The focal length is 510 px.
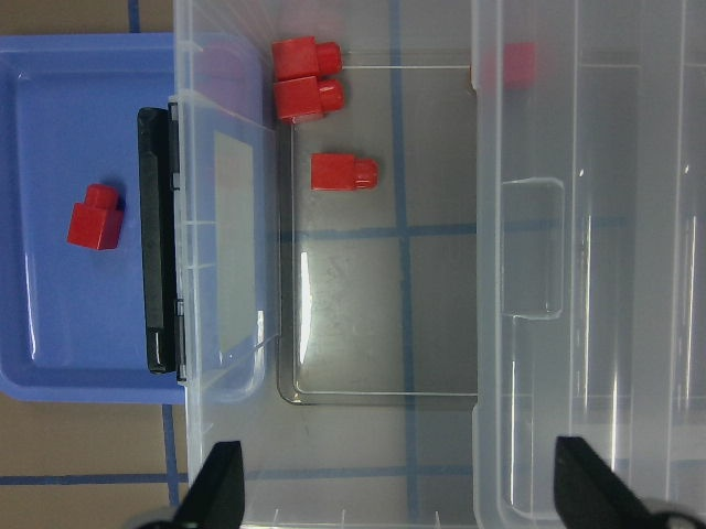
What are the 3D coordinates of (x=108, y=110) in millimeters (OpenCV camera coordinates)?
(-230, -145, 476)

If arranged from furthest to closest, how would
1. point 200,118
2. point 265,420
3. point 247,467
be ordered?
point 265,420 → point 247,467 → point 200,118

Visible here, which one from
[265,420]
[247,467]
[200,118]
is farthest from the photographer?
[265,420]

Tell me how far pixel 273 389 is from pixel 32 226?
27.8 cm

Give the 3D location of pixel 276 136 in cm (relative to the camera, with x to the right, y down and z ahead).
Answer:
(-7.3, -11.9, 46.7)

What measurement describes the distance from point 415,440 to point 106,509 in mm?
319

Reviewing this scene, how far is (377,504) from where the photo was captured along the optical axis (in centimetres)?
50.4

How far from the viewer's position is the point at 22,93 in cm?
47.6

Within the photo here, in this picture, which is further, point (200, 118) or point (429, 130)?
point (429, 130)

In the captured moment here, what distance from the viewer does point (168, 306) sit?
1.116ft

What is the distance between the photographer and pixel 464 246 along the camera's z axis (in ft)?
1.56

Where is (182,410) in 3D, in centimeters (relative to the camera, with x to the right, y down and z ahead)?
(-17.0, 14.2, 50.3)

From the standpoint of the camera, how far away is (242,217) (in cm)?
38.7

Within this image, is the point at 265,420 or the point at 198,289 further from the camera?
the point at 265,420

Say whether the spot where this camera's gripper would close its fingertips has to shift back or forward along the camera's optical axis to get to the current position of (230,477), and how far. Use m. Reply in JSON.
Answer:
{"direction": "back", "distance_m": 0.028}

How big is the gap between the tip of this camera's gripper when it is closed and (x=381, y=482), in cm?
37.4

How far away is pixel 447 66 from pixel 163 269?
30.2cm

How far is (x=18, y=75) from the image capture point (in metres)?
0.47

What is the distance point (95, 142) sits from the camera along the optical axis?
1.573ft

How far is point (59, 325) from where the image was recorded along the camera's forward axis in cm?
49.7

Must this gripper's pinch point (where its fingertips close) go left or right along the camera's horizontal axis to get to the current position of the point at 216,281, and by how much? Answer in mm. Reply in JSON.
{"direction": "left", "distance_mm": 106}

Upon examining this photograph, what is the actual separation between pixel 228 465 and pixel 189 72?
9.94 inches

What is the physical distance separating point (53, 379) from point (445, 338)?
376 mm

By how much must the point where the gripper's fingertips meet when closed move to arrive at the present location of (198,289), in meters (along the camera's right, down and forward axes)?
(-0.112, -0.043, 0.162)

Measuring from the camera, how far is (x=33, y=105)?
1.564ft

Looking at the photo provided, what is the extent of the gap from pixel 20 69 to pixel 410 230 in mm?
388
